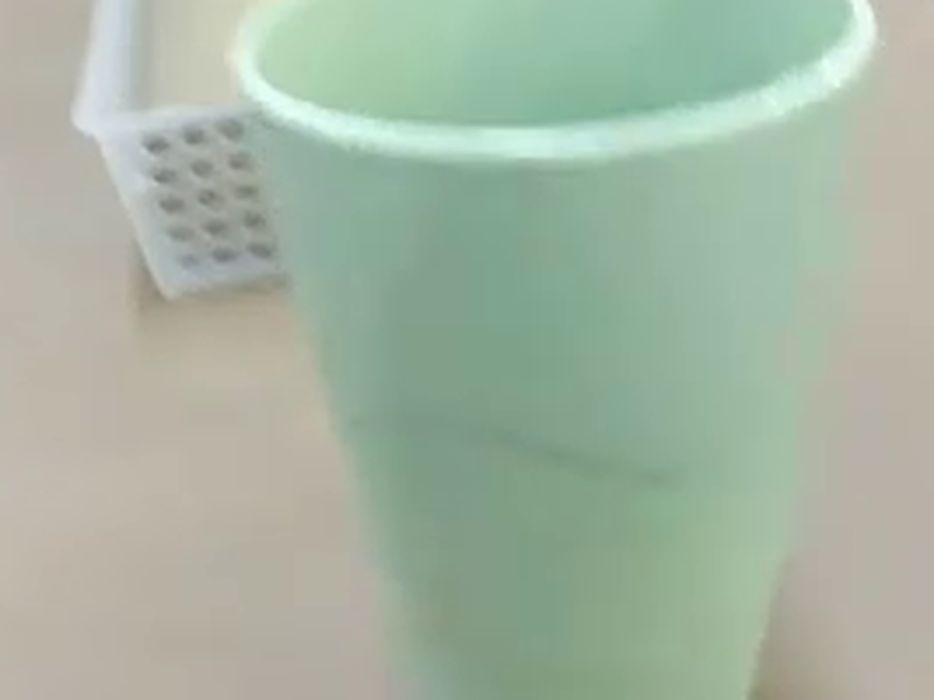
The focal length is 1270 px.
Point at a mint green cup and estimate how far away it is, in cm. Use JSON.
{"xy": [550, 365], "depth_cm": 15.1}
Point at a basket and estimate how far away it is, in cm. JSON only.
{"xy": [197, 103], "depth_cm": 37.5}
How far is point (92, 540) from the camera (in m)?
0.326
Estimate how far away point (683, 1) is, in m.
0.194
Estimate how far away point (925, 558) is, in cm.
29.5
